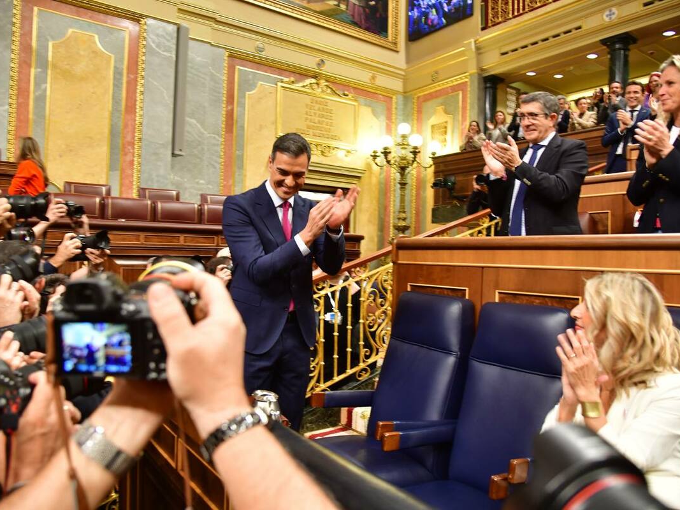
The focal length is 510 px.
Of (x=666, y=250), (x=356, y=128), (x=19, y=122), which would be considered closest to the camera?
(x=666, y=250)

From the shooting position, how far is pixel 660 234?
153 cm

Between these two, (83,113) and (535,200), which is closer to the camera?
(535,200)

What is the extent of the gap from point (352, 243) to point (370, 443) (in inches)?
159

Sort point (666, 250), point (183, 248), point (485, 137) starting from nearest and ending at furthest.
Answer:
point (666, 250) → point (183, 248) → point (485, 137)

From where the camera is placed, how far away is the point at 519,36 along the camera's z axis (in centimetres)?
795

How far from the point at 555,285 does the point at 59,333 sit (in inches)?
66.8

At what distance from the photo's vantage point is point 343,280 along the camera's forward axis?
355cm

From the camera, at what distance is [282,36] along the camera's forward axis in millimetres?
8323

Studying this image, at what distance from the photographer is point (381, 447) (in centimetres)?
185

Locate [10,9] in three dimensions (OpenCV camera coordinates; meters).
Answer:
(-3.93, -2.92, 6.15)

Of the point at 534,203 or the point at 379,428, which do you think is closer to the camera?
the point at 379,428

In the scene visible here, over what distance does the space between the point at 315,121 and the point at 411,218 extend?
8.45 ft

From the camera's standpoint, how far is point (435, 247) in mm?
2347

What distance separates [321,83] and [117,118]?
350cm

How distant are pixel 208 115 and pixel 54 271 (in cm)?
568

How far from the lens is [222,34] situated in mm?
7695

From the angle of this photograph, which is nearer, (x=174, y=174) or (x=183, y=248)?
(x=183, y=248)

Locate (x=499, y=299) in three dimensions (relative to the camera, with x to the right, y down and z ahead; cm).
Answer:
(64, 18, 203)

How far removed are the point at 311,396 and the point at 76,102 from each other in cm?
615

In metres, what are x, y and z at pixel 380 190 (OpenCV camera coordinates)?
(0.76, -1.21, 9.60)

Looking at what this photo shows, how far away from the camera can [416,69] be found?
9.57 metres

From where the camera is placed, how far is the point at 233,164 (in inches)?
310
